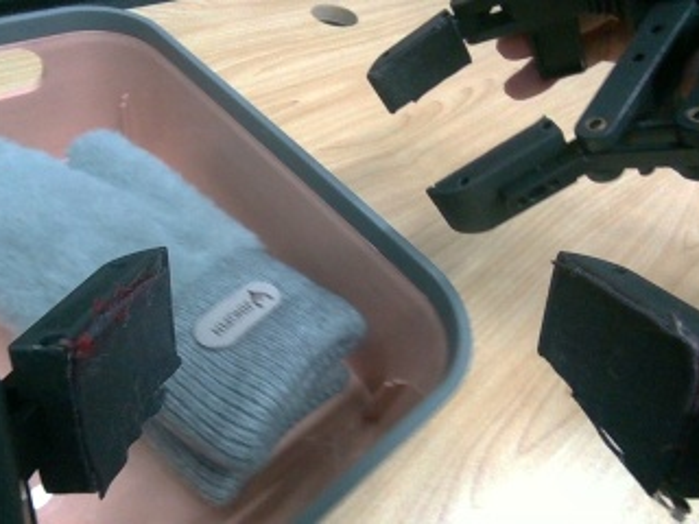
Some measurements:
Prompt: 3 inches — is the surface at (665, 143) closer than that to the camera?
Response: No

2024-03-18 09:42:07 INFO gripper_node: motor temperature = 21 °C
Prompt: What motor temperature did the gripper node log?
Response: The logged motor temperature was 21 °C.

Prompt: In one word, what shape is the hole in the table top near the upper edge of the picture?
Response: Round

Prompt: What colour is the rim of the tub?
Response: The rim of the tub is grey.

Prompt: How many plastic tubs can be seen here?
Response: Just one tub

